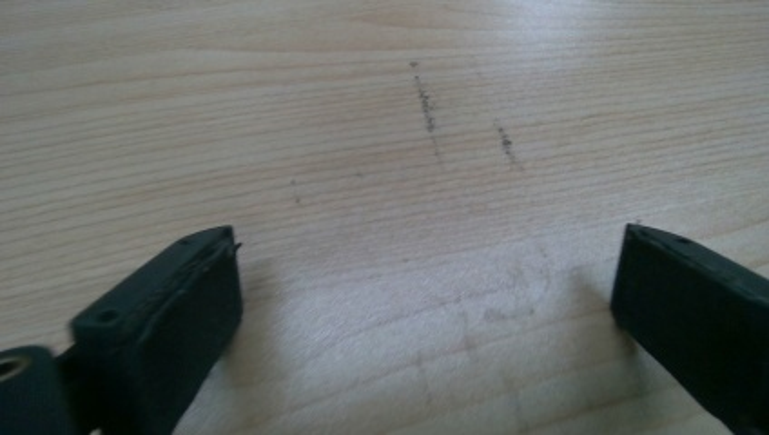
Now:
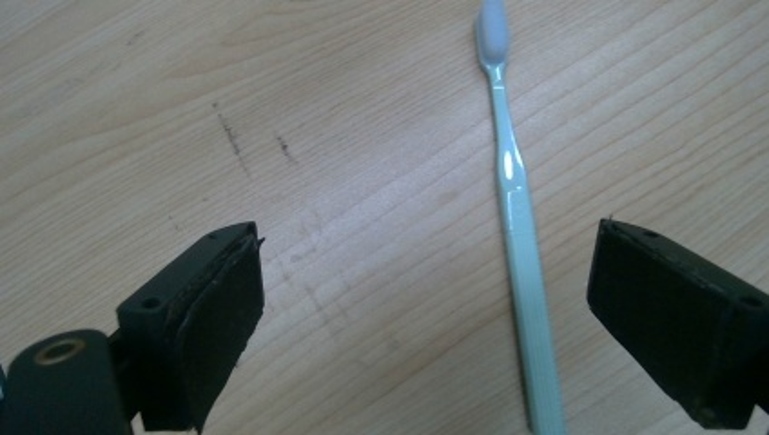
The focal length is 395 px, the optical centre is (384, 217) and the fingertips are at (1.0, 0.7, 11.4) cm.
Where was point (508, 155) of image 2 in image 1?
out of view
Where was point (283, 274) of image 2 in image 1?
[466, 337]
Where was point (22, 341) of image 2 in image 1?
out of view
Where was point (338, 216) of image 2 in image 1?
[582, 268]
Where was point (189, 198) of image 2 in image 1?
[335, 165]
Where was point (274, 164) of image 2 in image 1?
[486, 159]
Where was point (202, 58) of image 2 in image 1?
[411, 13]
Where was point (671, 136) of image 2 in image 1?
out of view
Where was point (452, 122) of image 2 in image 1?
out of view
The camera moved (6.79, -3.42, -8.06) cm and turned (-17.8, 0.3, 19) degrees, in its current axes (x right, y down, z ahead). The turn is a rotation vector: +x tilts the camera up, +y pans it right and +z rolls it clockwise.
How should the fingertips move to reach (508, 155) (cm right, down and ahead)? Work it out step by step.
In image 1: out of view, so can't triangulate
Depth ≈ 17.0 cm
Right of the camera = (x - centre x) · depth / focal length = (508 - 384) · 17.0 / 395 = 5.3 cm
Down from the camera = (y - centre y) · depth / focal length = (155 - 217) · 17.0 / 395 = -2.7 cm
Offset = (right, down, depth) - fingertips = (5.3, -2.7, 17.0) - (1.0, 0.7, 11.4) = (4.3, -3.4, 5.6) cm
Between the fingers? no
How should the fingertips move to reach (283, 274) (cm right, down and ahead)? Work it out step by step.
In image 1: (466, 337)
Lens distortion: small
Without the rotation = (466, 337) rotated by (17.8, -0.3, -19) degrees = (475, 182)
Disparity in x = 475 - 283 = 192 px
Pixels from centre = 475 - 384 = 91 px
Depth = (focal length · move right - pixels from centre · move ahead) / disparity = (395 · 6.79 - 91 · (-8.06)) / 192 = (2682.05 - (-733.46)) / 192 = 3415.51 / 192 = 17.8 cm
Right of the camera = (x - centre x) · depth / focal length = (283 - 384) · 17.8 / 395 = -4.6 cm
Down from the camera = (y - centre y) · depth / focal length = (274 - 217) · 17.8 / 395 = 2.6 cm
Offset = (right, down, depth) - fingertips = (-4.6, 2.6, 17.8) - (1.0, 0.7, 11.4) = (-5.6, 1.9, 6.4) cm
Between the fingers? no
